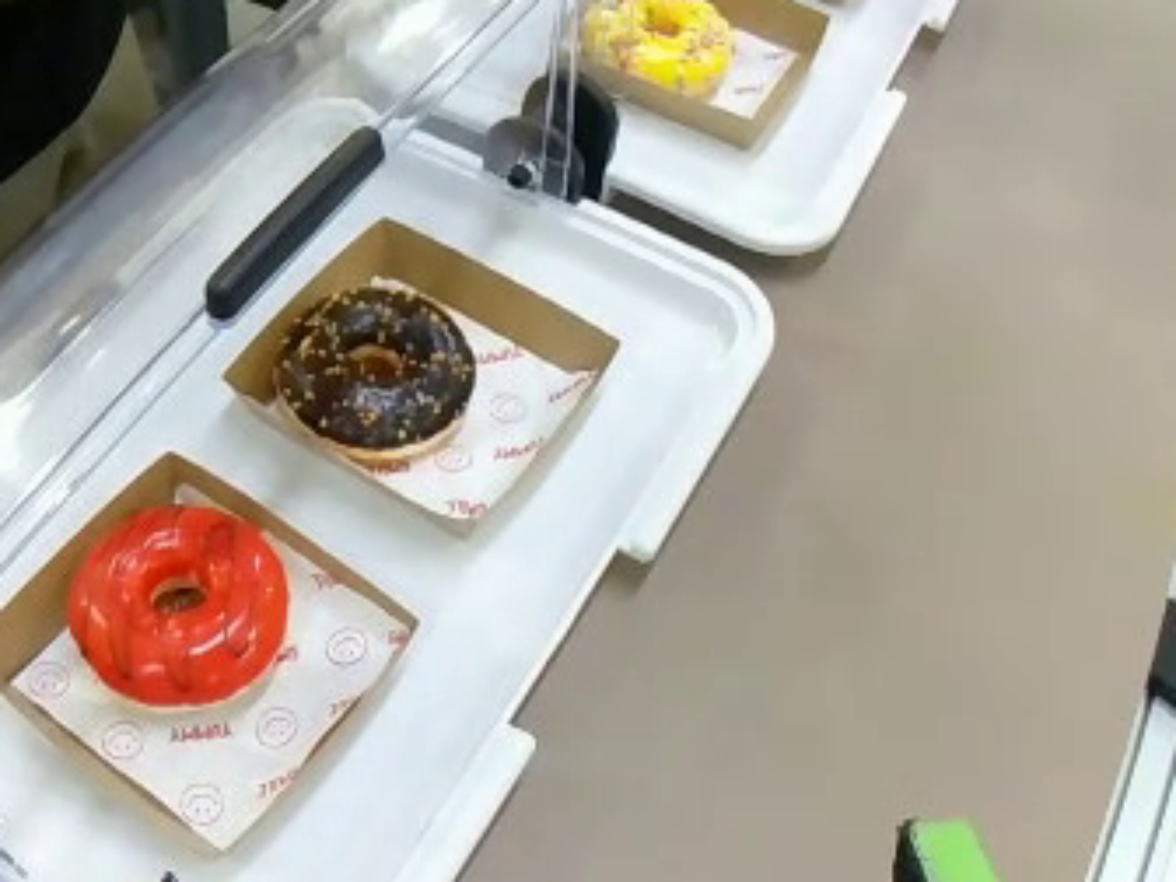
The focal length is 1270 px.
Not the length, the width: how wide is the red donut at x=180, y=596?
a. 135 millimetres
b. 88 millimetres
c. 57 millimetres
b. 88 millimetres
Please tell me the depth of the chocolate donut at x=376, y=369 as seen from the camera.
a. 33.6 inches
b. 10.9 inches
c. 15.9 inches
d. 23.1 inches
d. 23.1 inches
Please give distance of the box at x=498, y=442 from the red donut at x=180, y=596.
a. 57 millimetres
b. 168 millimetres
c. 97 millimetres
b. 168 millimetres
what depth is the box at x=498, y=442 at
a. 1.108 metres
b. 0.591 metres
b. 0.591 metres
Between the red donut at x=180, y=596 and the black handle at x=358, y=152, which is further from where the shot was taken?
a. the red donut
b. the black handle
a. the red donut
